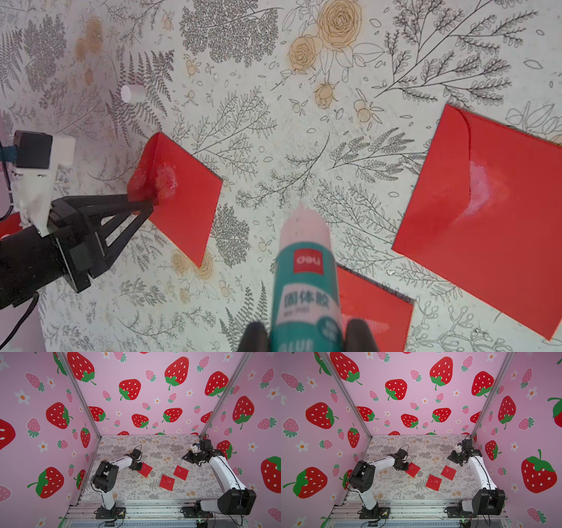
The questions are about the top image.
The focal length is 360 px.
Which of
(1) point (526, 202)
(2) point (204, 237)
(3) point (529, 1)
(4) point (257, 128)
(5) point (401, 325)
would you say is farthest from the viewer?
(2) point (204, 237)

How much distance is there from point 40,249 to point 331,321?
36.7 cm

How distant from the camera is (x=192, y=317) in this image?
0.463 meters

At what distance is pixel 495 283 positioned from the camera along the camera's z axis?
0.244m

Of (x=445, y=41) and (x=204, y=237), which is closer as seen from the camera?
(x=445, y=41)

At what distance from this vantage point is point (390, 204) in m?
0.281

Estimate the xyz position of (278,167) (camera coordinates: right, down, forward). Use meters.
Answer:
(-0.001, -0.009, 0.342)

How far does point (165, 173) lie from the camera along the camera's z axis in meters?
0.445

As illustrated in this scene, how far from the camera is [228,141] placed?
1.234 feet

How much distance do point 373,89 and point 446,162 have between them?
7.4cm

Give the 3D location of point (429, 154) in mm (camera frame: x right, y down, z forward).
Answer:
(109, -15, 254)

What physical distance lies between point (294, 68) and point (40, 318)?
2.418ft

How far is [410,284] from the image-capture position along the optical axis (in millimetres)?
284

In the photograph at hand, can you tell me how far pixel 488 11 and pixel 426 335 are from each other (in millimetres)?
223

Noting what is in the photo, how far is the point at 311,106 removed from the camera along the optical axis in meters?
0.308

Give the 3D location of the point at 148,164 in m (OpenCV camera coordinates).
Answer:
(-0.161, -0.016, 0.454)

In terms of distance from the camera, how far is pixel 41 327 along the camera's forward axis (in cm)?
82.0

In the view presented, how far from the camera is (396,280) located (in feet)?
0.955

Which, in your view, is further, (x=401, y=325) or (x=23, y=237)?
(x=23, y=237)

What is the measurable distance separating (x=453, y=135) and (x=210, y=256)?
0.292m

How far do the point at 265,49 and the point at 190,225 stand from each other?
0.698ft

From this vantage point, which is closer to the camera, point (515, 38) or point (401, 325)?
point (515, 38)

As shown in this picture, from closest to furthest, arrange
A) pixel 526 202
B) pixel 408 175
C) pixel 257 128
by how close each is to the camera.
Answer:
1. pixel 526 202
2. pixel 408 175
3. pixel 257 128
